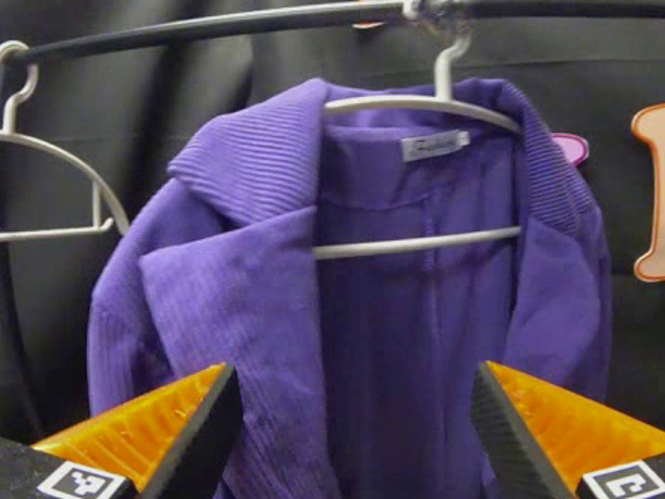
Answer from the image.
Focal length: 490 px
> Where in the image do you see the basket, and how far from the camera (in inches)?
I can't see the basket here.
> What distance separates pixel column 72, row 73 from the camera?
It's roughly 21.9 inches from the lens.
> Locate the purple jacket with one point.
column 360, row 353
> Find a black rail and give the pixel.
column 599, row 11
